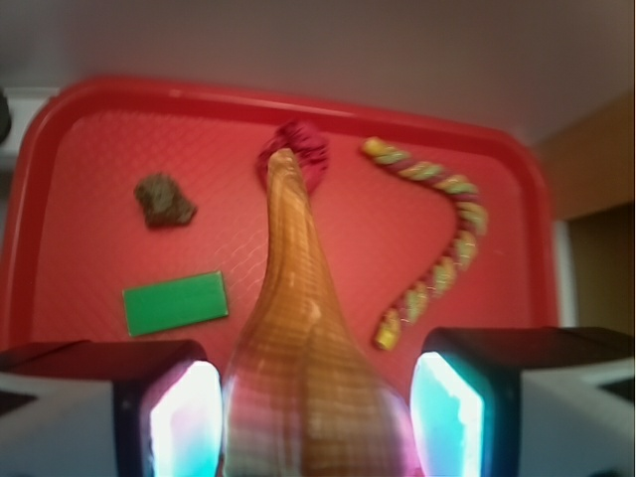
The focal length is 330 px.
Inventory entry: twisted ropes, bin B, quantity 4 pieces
Prompt: ok so the spot at pixel (381, 110) and the red tray at (90, 100), which one is further away from the camera in this shot
Response: The spot at pixel (381, 110).

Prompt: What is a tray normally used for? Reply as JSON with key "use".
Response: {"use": "holding and carrying items"}

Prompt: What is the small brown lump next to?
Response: The small brown lump is next to the green rectangular block.

Prompt: How far from the camera would you say the spot at pixel (443, 198) is?
Response: 273mm.

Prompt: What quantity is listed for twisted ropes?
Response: The listed quantity is 4 pieces.

Prompt: How far is it from the spot at pixel (381, 110) over to the red tray at (90, 100)?
Response: 218mm.

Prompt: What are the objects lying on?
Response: A red plastic tray

Prompt: Distance of the spot at pixel (188, 308) from camera < 99mm?
Response: No.

